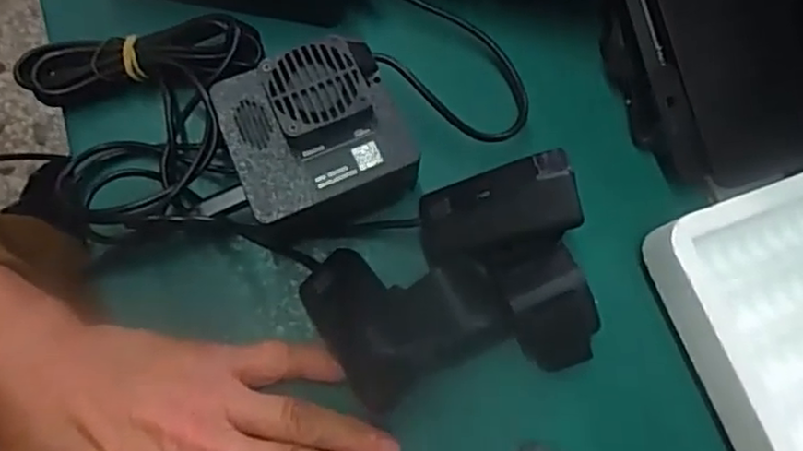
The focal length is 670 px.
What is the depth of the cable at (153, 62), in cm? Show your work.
Edge pixels: (18, 86), (261, 41)
Physical size ≈ 12.1 cm
Size in pixels = sqrt((261 - 18)^2 + (86 - 41)^2) = 247 px
Depth = focal length * physical size / size in pixels = 670 * 12.1 / 247 = 32.8 cm
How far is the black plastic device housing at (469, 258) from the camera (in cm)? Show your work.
Edge pixels: (304, 309), (583, 216)
Physical size ≈ 12.8 cm
Size in pixels = sqrt((583 - 304)^2 + (309 - 216)^2) = 294 px
Depth = focal length * physical size / size in pixels = 670 * 12.8 / 294 = 29.2 cm
